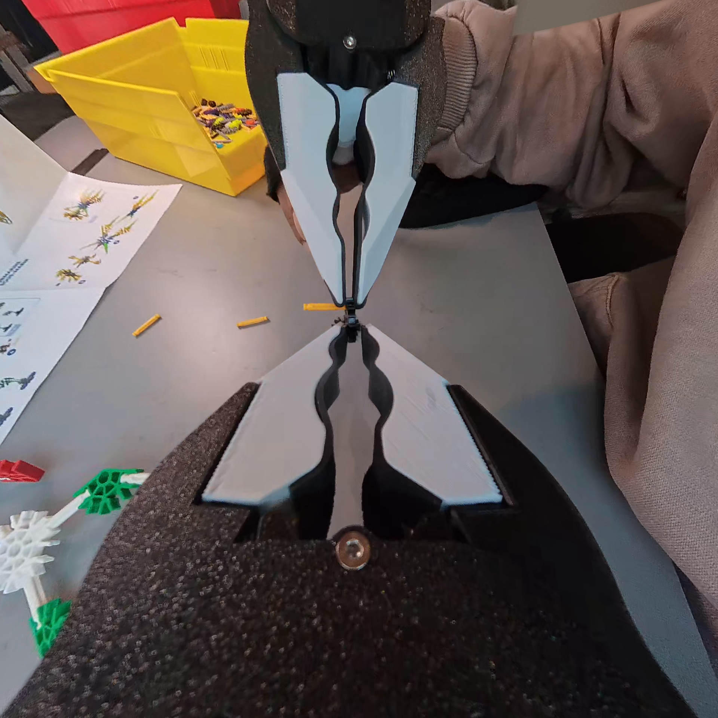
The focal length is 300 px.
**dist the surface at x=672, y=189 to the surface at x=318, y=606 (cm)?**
44.5 cm.

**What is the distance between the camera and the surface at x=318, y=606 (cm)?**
4.5 cm.

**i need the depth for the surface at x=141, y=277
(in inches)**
11.6 in.

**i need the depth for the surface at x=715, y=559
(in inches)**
4.6 in.

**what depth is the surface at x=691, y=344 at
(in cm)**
13.8 cm.

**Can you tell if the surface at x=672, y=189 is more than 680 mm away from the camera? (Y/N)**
N.

